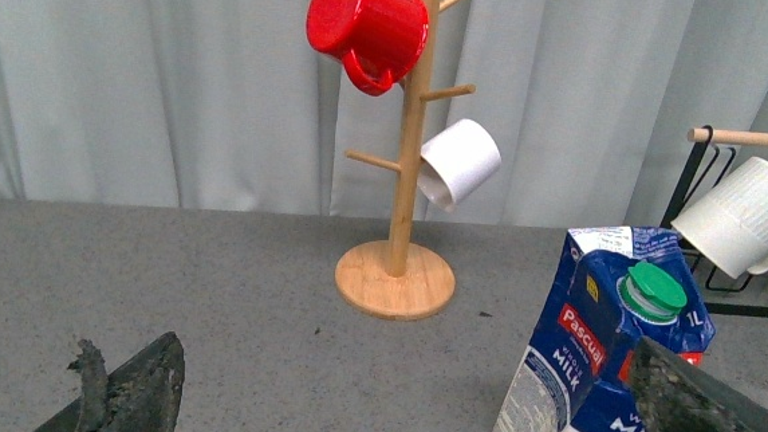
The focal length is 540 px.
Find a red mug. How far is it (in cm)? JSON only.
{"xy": [369, 24], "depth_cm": 37.9}
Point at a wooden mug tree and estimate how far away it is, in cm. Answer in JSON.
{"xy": [396, 279], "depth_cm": 57.0}
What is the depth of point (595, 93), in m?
0.605
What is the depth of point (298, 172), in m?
0.663
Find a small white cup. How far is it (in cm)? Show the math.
Location: (461, 156)
Endpoints: (422, 191), (487, 133)
Size in the image = sqrt((487 - 422)^2 + (191 - 133)^2) = 87 px
Physical size: about 8.6 cm
Depth = focal length * physical size / size in the image = 540 * 8.6 / 87 = 53.4 cm
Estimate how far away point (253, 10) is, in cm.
56.1
